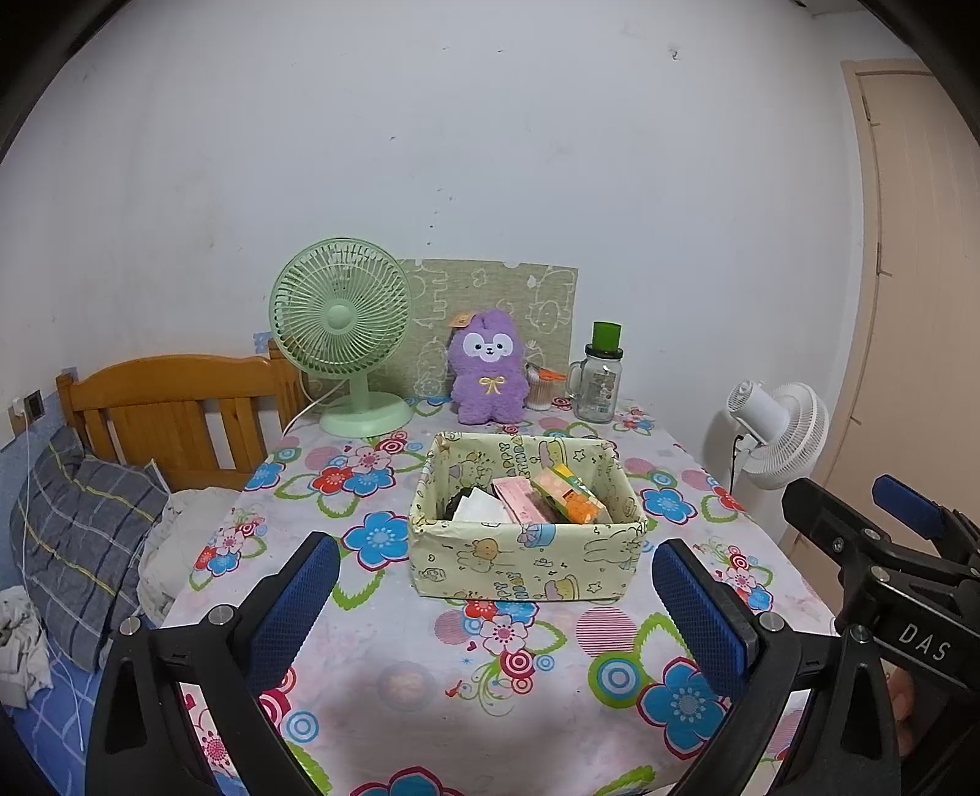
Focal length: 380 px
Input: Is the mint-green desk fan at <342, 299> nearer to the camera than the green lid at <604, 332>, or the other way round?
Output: the mint-green desk fan
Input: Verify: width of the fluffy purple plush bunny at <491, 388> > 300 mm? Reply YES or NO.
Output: NO
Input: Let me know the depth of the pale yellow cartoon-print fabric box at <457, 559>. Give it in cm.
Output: about 28.6 cm
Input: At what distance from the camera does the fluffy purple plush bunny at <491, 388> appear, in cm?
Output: about 65.0 cm
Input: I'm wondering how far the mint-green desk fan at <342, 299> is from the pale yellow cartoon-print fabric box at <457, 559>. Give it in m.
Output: about 0.380 m
